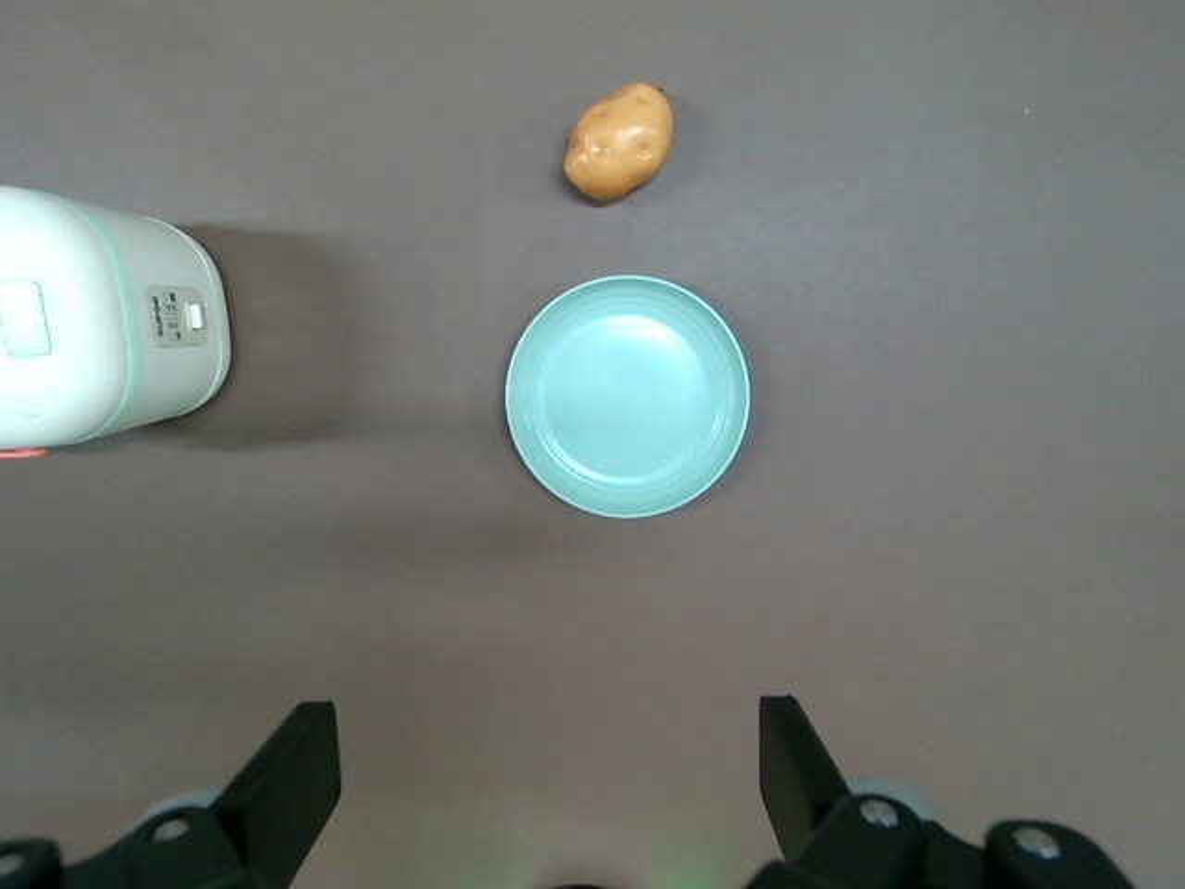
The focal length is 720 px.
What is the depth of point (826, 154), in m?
0.562
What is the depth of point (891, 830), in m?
0.091
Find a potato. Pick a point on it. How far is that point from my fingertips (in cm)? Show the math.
Where the fingertips would meet: pixel (556, 691), depth: about 15.5 cm
Potato: pixel (619, 143), depth: about 51.4 cm
Ahead = object depth - fingertip depth = 51.4 - 15.5 = 35.9 cm
Right of the fingertips: about 2.3 cm
Down from the fingertips: about -27.2 cm
Straight-line distance = sqrt(ahead^2 + right^2 + down^2) = sqrt(35.9^2 + 2.3^2 + (-27.2)^2) = 45.1 cm
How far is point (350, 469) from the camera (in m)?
0.617
